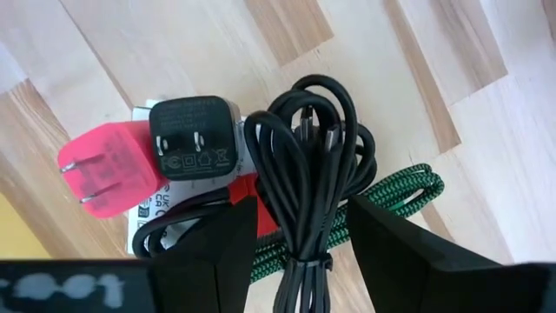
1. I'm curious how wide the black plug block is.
About 3.2 centimeters
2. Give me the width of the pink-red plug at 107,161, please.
About 3.5 centimeters
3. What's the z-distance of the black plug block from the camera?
About 10.7 centimeters
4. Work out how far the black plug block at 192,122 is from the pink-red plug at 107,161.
About 3.6 centimeters
